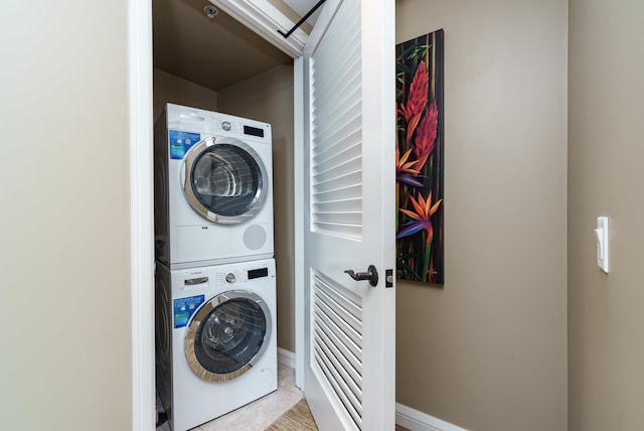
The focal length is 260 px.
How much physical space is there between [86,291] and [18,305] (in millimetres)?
122

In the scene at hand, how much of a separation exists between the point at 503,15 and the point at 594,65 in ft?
1.93

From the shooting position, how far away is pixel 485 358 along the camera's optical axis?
3.89 feet

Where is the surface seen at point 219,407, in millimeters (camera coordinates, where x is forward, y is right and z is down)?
(1479, -572, 1074)

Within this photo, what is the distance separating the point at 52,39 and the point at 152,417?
1.10 m

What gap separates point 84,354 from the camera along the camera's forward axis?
711 mm

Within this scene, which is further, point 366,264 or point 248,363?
point 248,363

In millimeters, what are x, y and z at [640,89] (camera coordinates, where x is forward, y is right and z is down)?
(489, 590, -234)

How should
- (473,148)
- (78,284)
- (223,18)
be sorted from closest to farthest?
(78,284), (473,148), (223,18)

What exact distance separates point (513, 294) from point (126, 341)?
145 centimetres

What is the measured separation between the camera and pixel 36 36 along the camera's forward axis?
631 millimetres

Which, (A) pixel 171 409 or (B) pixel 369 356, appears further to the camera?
(A) pixel 171 409

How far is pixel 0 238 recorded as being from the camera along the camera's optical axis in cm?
58

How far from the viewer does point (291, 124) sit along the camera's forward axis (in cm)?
201

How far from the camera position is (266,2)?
1340 mm

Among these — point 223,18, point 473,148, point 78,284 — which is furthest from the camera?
point 223,18

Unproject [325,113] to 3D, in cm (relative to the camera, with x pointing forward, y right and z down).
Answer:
(129, 2, -50)

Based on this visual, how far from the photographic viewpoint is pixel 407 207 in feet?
4.45

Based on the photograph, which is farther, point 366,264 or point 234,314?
point 234,314

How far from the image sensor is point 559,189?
1.05 meters

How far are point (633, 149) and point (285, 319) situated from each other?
6.70ft

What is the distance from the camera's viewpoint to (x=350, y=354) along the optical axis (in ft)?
3.28

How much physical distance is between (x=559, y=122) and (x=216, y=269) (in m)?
1.73
